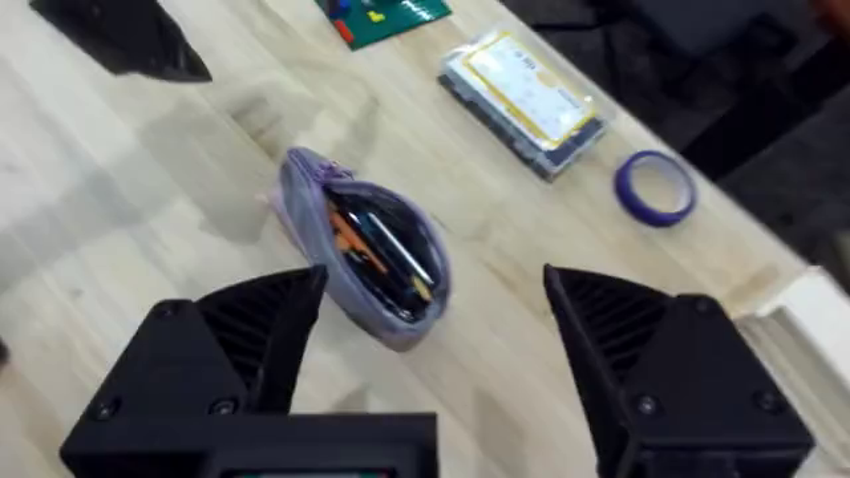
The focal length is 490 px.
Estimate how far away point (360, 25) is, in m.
0.628
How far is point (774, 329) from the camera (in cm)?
51.7
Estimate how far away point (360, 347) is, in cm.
47.4
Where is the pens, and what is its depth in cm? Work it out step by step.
Position in the image: (376, 250)
Endpoints: (325, 188), (419, 310)
Apparent size = √((419 − 325)² + (310 − 188)²) = 154 px
Real size ≈ 14.6 cm
Depth = focal length × real size ÷ apparent size = 490 × 14.6 ÷ 154 = 46.5 cm
